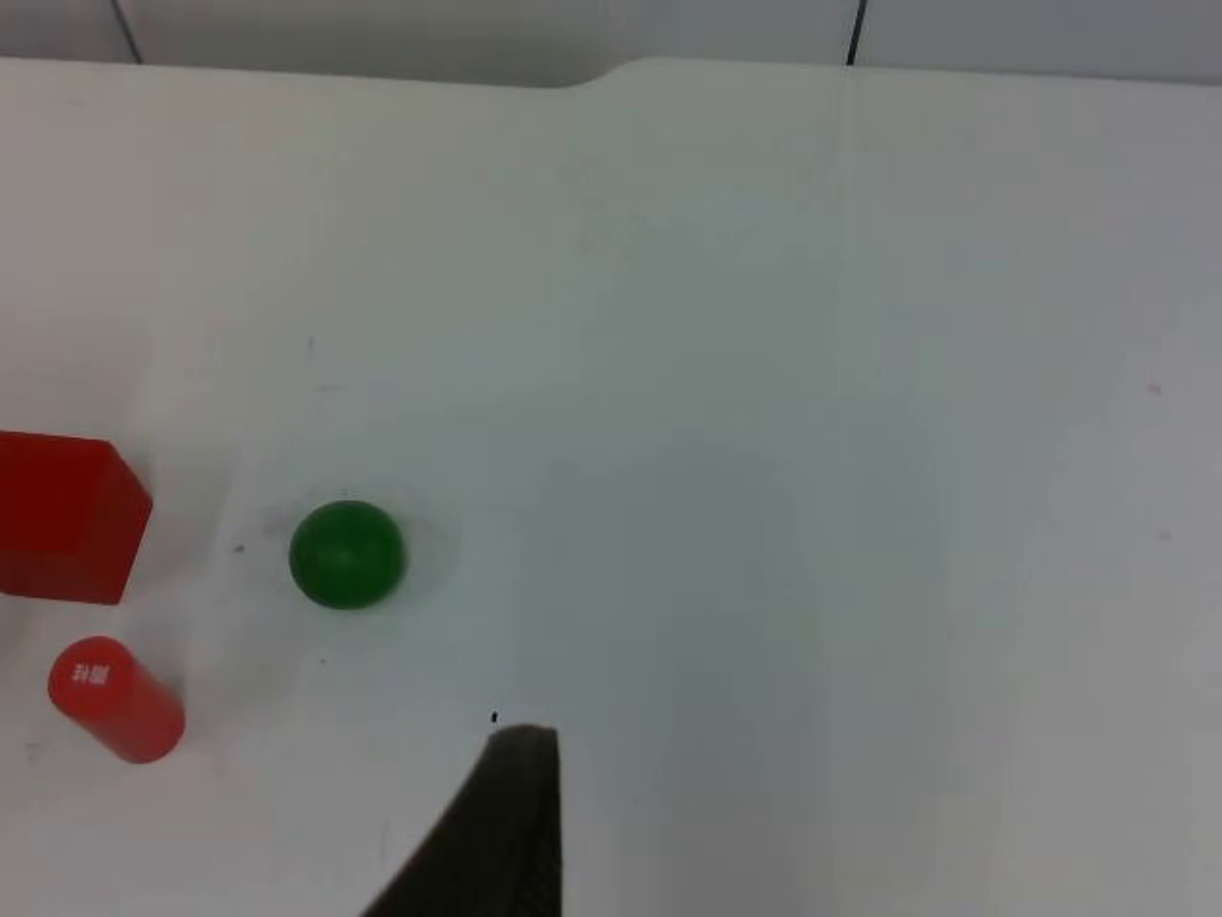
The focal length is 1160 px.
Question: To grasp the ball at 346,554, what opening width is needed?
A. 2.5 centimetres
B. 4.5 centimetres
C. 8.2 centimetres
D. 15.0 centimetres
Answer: B

